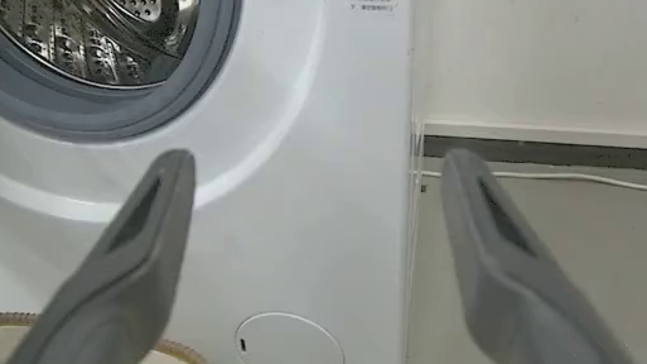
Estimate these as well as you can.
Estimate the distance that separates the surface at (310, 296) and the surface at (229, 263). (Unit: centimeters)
Approx. 8 cm

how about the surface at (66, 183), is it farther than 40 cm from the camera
Yes

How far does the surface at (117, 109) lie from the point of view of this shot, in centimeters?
Approx. 55 cm

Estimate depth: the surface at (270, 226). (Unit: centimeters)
Approx. 55 cm

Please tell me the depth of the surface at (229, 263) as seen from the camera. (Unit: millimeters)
Approx. 581 mm

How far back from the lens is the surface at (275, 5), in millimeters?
Approx. 453 mm

